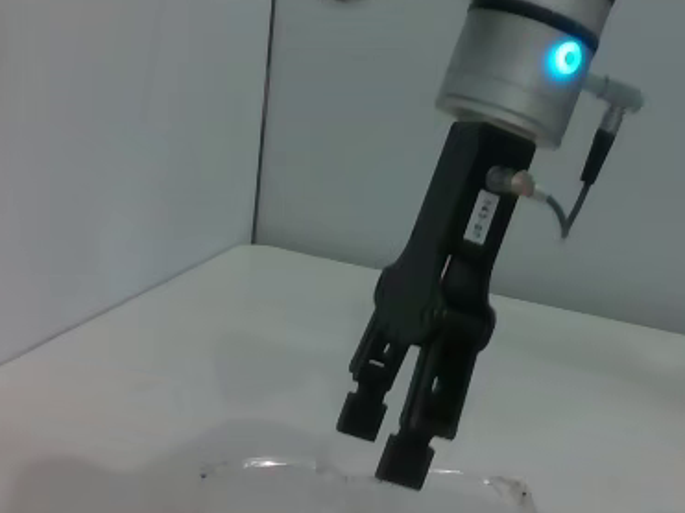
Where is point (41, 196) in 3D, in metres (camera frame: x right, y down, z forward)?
(-0.178, -0.036, 0.677)

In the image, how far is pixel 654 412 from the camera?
71.6 cm

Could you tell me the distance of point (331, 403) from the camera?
0.681 m

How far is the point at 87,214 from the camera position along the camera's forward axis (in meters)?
0.731

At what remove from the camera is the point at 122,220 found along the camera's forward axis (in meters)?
0.774

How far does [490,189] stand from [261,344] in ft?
1.172

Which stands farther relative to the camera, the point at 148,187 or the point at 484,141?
the point at 148,187

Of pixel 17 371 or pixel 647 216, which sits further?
pixel 647 216

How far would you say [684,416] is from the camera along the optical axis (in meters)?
0.714

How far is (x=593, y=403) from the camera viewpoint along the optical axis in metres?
0.720

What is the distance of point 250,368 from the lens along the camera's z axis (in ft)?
2.369

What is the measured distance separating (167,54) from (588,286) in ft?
1.262

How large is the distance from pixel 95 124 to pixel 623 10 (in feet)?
1.327

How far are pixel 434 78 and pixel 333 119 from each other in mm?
95

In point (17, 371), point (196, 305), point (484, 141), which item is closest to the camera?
point (484, 141)

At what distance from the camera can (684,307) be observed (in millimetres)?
899

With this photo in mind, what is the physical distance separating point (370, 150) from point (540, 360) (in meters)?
0.251

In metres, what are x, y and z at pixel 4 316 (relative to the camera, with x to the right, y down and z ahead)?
(-0.198, 0.035, 0.675)

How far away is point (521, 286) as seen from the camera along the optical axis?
92.7 centimetres

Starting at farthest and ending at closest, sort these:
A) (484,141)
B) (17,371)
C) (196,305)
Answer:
(196,305) → (17,371) → (484,141)

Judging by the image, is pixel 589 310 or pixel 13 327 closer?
pixel 13 327

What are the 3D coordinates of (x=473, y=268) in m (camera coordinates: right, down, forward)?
(0.051, 0.005, 0.437)

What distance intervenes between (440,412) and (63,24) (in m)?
0.356
